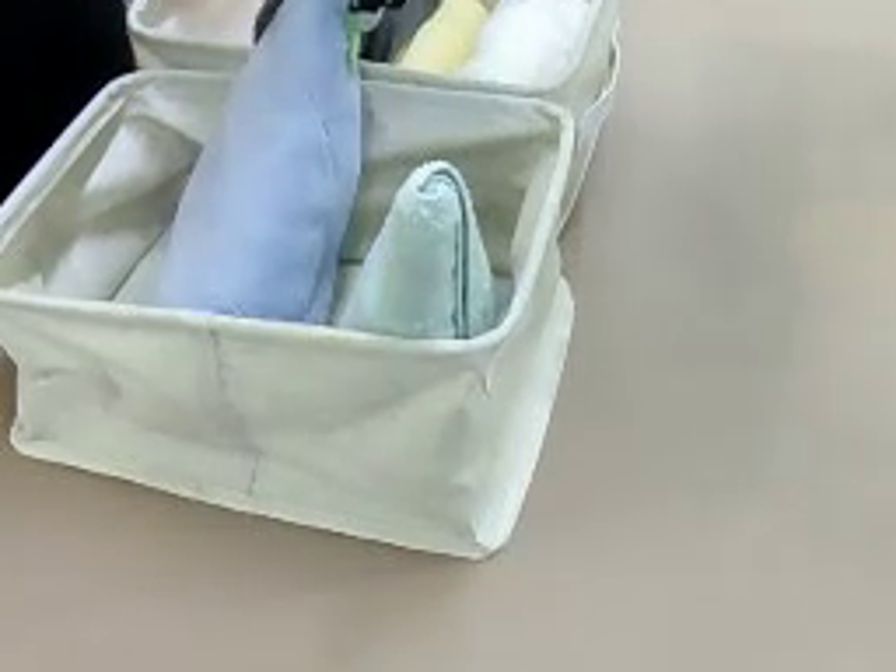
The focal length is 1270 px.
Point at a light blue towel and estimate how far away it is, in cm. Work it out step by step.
Pixel: (257, 236)
Edge pixels: (221, 124), (361, 155)
Apparent size = √((361 - 221)² + (155 - 124)²) = 143 px
Actual size ≈ 7.3 cm
Depth = focal length × actual size / apparent size = 1270 × 7.3 / 143 = 64.8 cm
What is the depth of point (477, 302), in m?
0.555
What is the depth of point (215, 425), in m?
0.619
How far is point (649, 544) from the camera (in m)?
0.633
